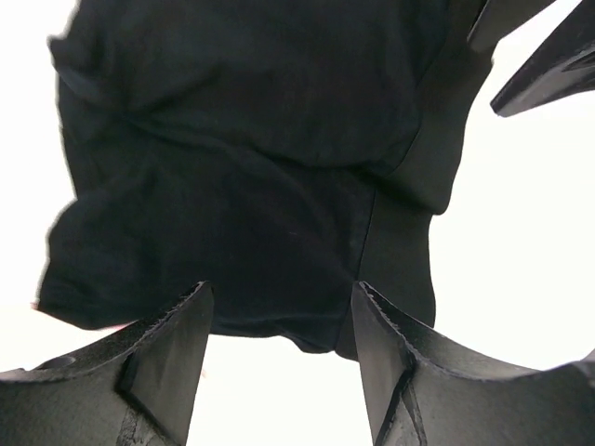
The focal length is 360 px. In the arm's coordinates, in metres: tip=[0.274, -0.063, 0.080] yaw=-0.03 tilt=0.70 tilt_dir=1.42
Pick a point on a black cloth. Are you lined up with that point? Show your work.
Black cloth: pixel (234, 129)
Spot straight below the gripper: (276, 253)
Error right in the picture ~ -0.022 m
Error up in the picture ~ 0.068 m
Picture right, in the arm's axes = (cos(yaw), sin(yaw)) = (cos(-0.03), sin(-0.03)) = (1.000, -0.030)
Picture up, in the arm's axes = (-sin(yaw), cos(yaw)) = (0.030, 1.000)
Move = error right * picture right + error up * picture up = -0.022 * (1.000, -0.030) + 0.068 * (0.030, 1.000) = (-0.020, 0.069) m
Target = tip + move = (0.274, -0.063) + (-0.020, 0.069) = (0.254, 0.006) m
Distance to move = sqrt((-0.020)**2 + 0.069**2) = 0.072 m
Lined up (within 0.02 m)? 0.072 >= 0.02, so no
